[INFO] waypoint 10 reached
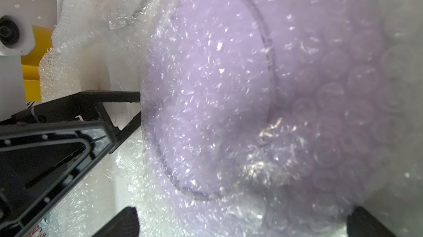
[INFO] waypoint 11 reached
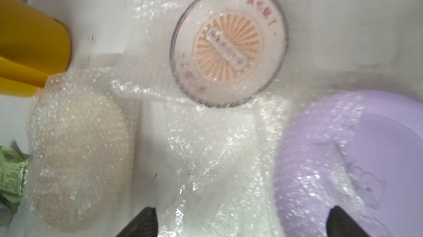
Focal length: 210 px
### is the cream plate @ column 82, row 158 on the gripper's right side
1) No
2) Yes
1

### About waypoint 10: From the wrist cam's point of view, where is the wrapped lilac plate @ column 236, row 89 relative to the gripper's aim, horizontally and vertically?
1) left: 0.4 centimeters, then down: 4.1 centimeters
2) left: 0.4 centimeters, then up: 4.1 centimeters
2

